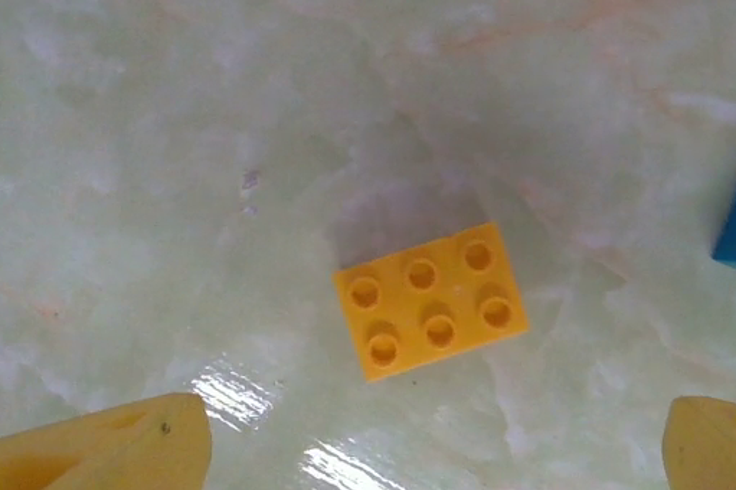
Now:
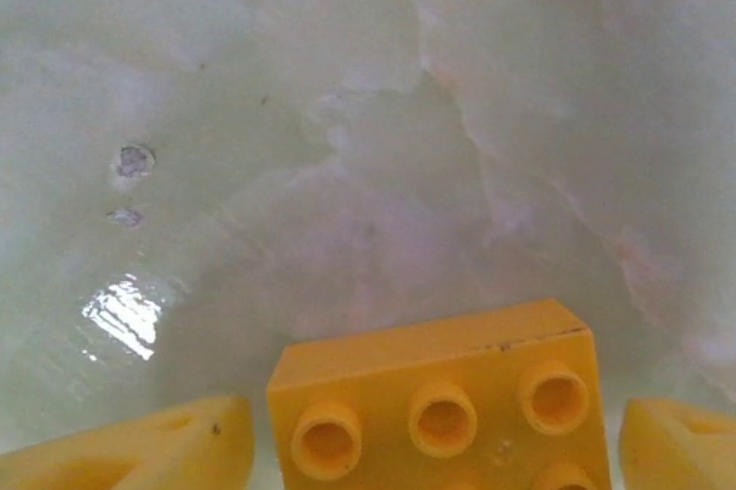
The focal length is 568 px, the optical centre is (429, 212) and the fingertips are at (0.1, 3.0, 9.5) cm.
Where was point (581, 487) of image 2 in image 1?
[503, 304]
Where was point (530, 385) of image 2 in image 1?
[464, 250]
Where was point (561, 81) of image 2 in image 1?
[470, 102]
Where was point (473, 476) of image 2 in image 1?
[443, 305]
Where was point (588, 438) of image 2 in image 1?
[500, 275]
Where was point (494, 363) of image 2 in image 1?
[445, 244]
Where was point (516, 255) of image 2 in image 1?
[462, 201]
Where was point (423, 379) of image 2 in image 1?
[410, 258]
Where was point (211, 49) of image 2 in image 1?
[282, 116]
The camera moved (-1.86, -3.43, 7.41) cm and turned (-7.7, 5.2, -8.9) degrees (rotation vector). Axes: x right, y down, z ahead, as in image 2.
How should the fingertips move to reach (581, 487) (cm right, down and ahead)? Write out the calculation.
Match in image 1: (503, 304)
Lens distortion: small
Without the rotation = (503, 304) rotated by (7.7, -5.2, 8.9) degrees = (442, 233)
Disparity in y = 233 - 487 = -254 px
Pixels from centre = 233 - 212 = 21 px
Depth = (focal length · move down - pixels from centre · move ahead) / disparity = (568 · (-3.43) - 21 · 7.41) / (-254) = (-1948.24 - 155.61) / (-254) = -2103.85 / (-254) = 8.3 cm
Right of the camera = (x - centre x) · depth / focal length = (581 - 429) · 8.3 / 568 = 2.2 cm
Down from the camera = (y - centre y) · depth / focal length = (487 - 212) · 8.3 / 568 = 4.0 cm
Offset = (right, down, depth) - fingertips = (2.2, 4.0, 8.3) - (0.1, 3.0, 9.5) = (2.1, 1.0, -1.2) cm
Between the fingers? maybe
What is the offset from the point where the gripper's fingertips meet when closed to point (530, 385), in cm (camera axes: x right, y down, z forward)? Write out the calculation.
Match in image 1: (464, 250)
Lens distortion: small
Without the rotation = (464, 250) rotated by (7.7, -5.2, 8.9) degrees = (412, 175)
Disparity in y = 175 - 385 = -210 px
Pixels from centre = 175 - 212 = -37 px
Depth = (focal length · move down - pixels from centre · move ahead) / disparity = (568 · (-3.43) - (-37) · 7.41) / (-210) = (-1948.24 - (-274.17)) / (-210) = -1674.07 / (-210) = 8.0 cm
Right of the camera = (x - centre x) · depth / focal length = (530 - 429) · 8.0 / 568 = 1.4 cm
Down from the camera = (y - centre y) · depth / focal length = (385 - 212) · 8.0 / 568 = 2.4 cm
Offset = (right, down, depth) - fingertips = (1.4, 2.4, 8.0) - (0.1, 3.0, 9.5) = (1.3, -0.6, -1.5) cm
Between the fingers? maybe
